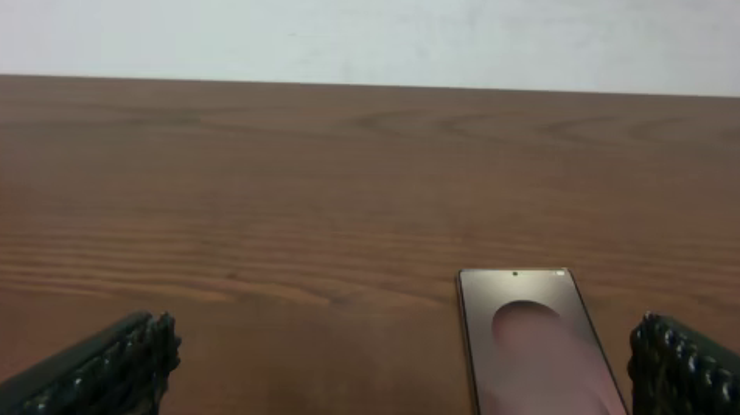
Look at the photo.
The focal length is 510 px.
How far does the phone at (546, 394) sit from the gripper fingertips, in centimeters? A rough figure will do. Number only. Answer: 21
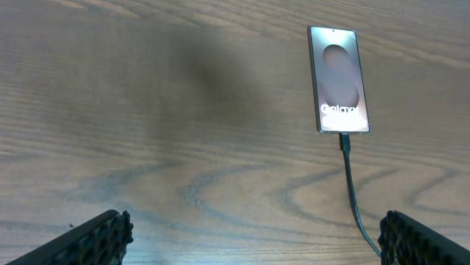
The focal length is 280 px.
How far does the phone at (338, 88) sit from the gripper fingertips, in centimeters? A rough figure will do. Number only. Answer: 34
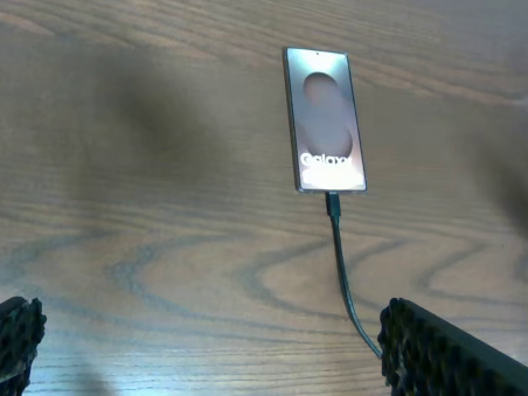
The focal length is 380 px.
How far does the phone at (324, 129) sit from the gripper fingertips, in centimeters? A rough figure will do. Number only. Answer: 34
